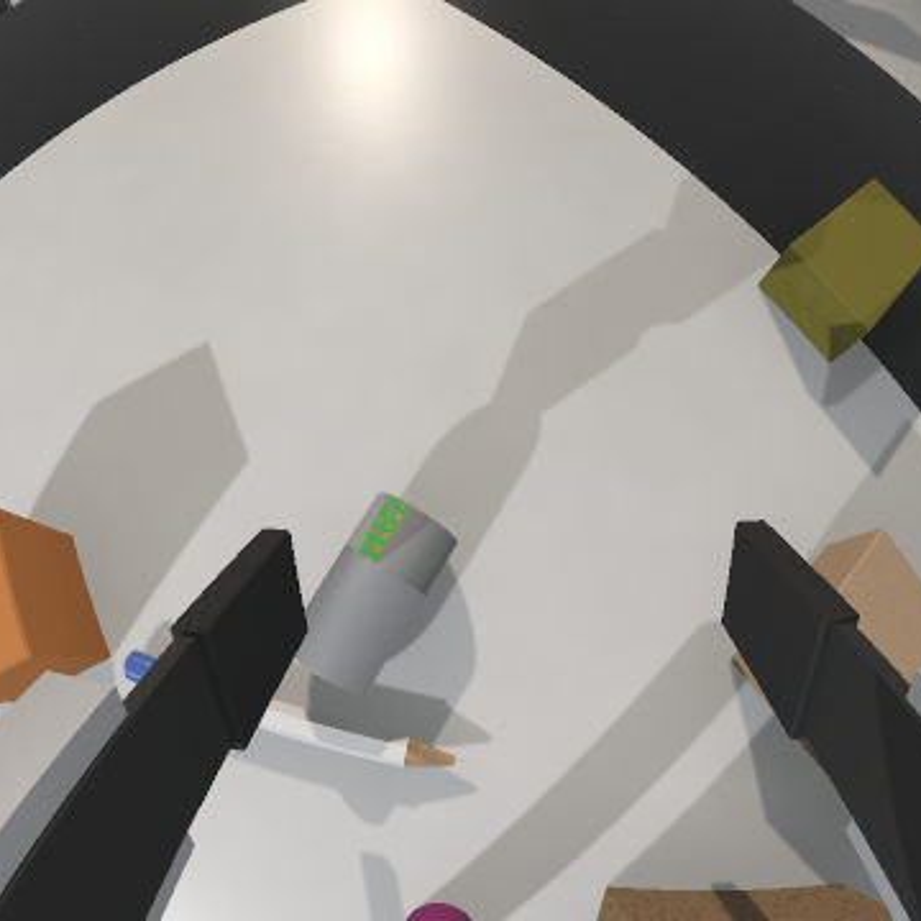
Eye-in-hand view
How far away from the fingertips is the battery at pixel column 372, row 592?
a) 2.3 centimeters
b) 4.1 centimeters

b)

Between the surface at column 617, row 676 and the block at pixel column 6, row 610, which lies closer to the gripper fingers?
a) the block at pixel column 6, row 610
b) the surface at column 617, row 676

b)

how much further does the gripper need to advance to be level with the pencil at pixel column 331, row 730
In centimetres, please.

0.8 centimeters

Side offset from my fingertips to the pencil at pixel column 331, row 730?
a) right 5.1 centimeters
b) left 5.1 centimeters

b)

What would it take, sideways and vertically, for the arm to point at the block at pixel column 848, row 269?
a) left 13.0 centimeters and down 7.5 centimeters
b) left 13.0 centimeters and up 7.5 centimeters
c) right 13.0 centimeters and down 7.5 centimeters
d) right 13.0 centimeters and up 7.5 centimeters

d)

